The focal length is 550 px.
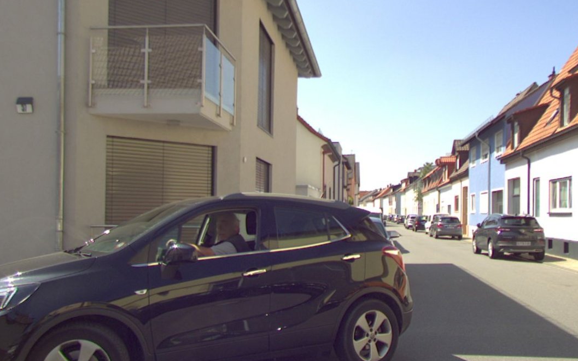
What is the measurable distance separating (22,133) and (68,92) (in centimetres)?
93

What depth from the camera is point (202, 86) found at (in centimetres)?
945

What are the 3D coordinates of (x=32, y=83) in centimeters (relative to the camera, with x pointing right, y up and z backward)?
(-377, 138, -811)

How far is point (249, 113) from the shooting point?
34.5ft

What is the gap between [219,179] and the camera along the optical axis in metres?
9.50

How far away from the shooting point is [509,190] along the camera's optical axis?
28.4 m

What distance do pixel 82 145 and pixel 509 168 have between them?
24703mm

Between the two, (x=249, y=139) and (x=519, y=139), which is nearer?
(x=249, y=139)

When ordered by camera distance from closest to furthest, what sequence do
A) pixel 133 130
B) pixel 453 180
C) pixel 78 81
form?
pixel 78 81 → pixel 133 130 → pixel 453 180

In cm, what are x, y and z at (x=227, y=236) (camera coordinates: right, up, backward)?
(-62, -54, -544)

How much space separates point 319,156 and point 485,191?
44.9 ft

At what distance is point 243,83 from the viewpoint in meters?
10.00

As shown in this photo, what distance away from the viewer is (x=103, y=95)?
26.5 feet

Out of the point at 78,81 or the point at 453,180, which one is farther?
the point at 453,180

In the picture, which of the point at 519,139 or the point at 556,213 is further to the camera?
the point at 519,139

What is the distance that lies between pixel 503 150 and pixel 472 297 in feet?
70.5

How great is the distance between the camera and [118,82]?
8.57 metres

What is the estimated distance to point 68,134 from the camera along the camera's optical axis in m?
8.00

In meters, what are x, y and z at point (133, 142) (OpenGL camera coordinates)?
(-2.46, 0.58, -8.67)

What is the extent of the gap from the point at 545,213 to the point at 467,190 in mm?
20341

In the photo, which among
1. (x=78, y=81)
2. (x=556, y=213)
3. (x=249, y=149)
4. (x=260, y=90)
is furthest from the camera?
(x=556, y=213)

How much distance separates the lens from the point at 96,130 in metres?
8.17

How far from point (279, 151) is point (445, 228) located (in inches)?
950
